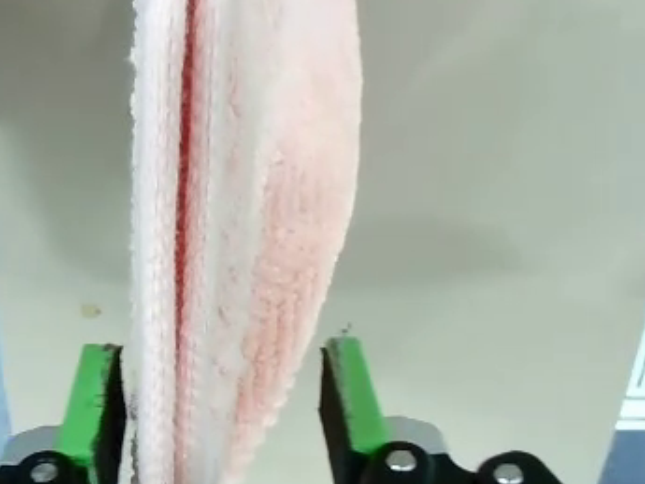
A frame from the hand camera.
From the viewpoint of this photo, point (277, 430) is 24 in away.
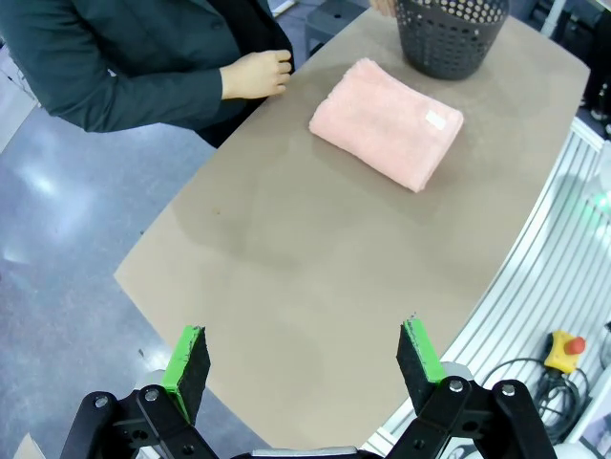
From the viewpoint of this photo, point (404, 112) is 24 in away.
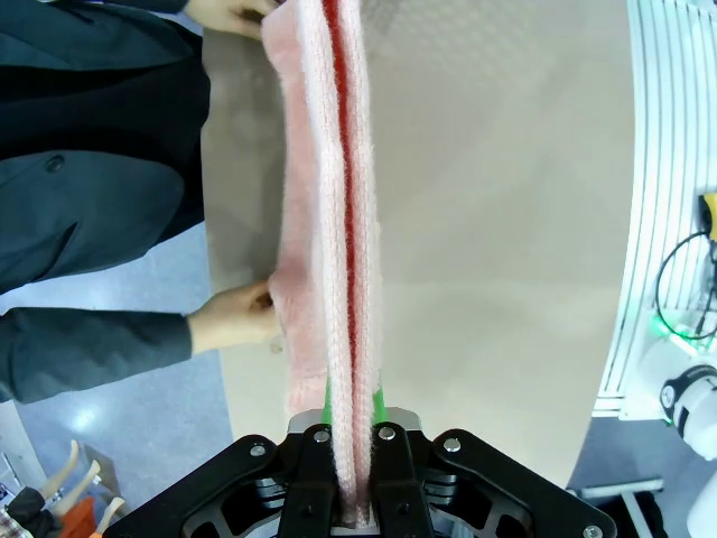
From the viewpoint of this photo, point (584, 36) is 16 in away.
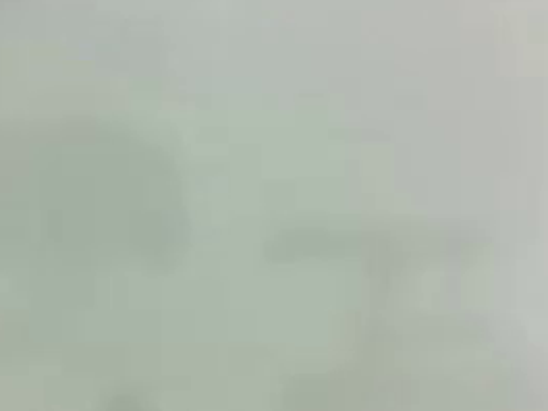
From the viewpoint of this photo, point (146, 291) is 10 in away.
